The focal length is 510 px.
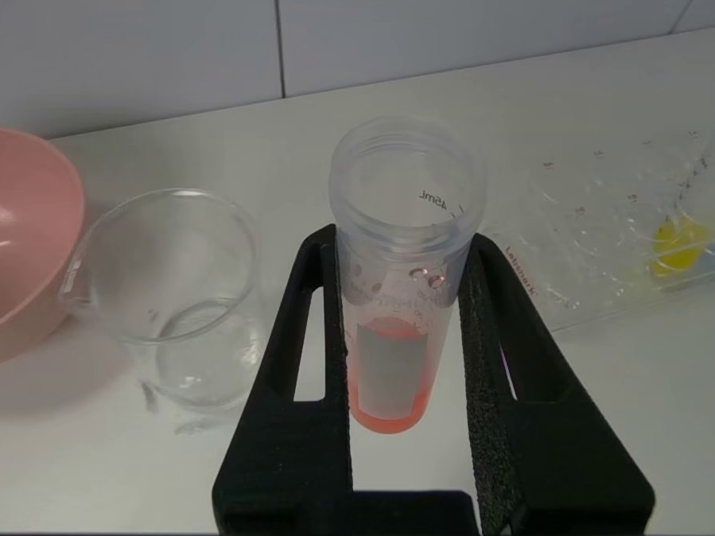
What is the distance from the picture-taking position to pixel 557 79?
0.463 meters

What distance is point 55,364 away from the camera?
0.308 metres

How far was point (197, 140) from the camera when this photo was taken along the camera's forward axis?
40.4cm

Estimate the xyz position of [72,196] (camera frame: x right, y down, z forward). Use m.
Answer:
(-0.161, -0.041, 0.287)

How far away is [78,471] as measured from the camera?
10.98 inches

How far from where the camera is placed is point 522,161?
0.410 m

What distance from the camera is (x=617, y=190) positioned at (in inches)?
15.39

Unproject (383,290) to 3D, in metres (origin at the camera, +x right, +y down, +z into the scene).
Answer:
(0.006, 0.005, 0.113)

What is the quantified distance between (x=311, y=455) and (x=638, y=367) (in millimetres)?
316

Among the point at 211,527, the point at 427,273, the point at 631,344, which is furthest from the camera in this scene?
the point at 631,344

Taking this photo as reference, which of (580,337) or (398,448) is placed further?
(580,337)

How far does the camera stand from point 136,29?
34.5cm

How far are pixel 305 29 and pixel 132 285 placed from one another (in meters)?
0.244

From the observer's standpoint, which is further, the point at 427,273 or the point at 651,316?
the point at 651,316

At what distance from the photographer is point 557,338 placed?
33.2 centimetres

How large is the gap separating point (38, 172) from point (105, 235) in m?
0.109

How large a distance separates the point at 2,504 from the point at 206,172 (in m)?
0.242

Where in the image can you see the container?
(176, 296)
